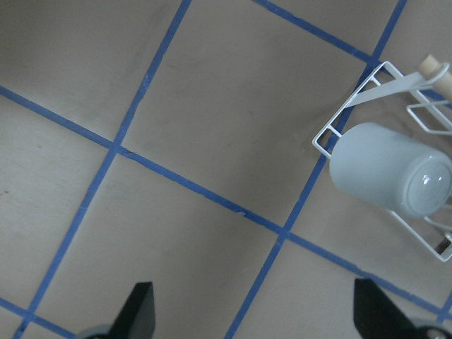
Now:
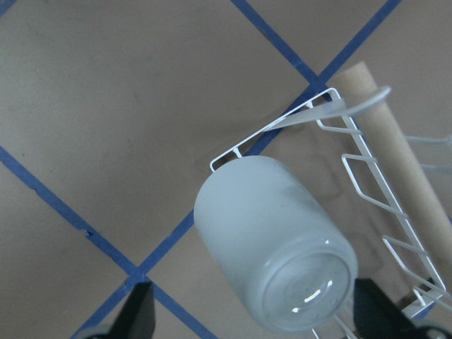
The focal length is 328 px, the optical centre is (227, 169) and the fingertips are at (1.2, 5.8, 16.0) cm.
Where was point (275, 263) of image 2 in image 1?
[409, 176]
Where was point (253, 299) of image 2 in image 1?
[401, 199]
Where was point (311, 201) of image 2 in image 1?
[410, 139]
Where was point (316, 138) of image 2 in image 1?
[383, 101]
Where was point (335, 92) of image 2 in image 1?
[389, 64]
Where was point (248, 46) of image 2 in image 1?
[316, 51]
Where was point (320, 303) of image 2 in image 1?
[437, 192]
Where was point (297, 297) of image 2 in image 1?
[424, 192]
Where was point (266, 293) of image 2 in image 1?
[408, 194]
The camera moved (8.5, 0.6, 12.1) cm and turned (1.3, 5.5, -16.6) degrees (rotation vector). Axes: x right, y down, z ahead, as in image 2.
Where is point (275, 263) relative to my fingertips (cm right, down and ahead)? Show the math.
Same point in image 1: (409, 176)
Lens distortion: small
Corrected for the turn = (409, 176) rotated by (-1.3, -5.5, 16.6) degrees = (361, 228)
Disparity in x = 361 − 275 = 86 px
Pixels from centre = 361 − 227 = 134 px
Depth = (focal length × move right − pixels from centre × move ahead) / disparity = (328 × 8.5 − 134 × 12.1) / 86 = (2788 − 1621.4) / 86 = 1166.6 / 86 = 13.6 cm
Right of the camera = (x − centre x) × depth / focal length = (275 − 227) × 13.6 / 328 = 2.0 cm
Down from the camera = (y − centre y) × depth / focal length = (263 − 169) × 13.6 / 328 = 3.9 cm
From the fingertips = (right, down, depth) − fingertips = (2.0, 3.9, 13.6) − (1.2, 5.8, 16.0) = (0.8, -1.9, -2.4) cm
Between the fingers? no
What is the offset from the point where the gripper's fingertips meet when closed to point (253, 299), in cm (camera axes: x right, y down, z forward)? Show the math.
Same point in image 1: (401, 199)
Lens distortion: small
Corrected for the turn = (401, 199) rotated by (-1.3, -5.5, 16.6) degrees = (348, 247)
Disparity in x = 348 − 253 = 95 px
Pixels from centre = 348 − 227 = 121 px
Depth = (focal length × move right − pixels from centre × move ahead) / disparity = (328 × 8.5 − 121 × 12.1) / 95 = (2788 − 1464.1) / 95 = 1323.9 / 95 = 13.9 cm
Right of the camera = (x − centre x) × depth / focal length = (253 − 227) × 13.9 / 328 = 1.1 cm
Down from the camera = (y − centre y) × depth / focal length = (299 − 169) × 13.9 / 328 = 5.5 cm
From the fingertips = (right, down, depth) − fingertips = (1.1, 5.5, 13.9) − (1.2, 5.8, 16.0) = (-0.1, -0.3, -2.1) cm
Between the fingers? yes
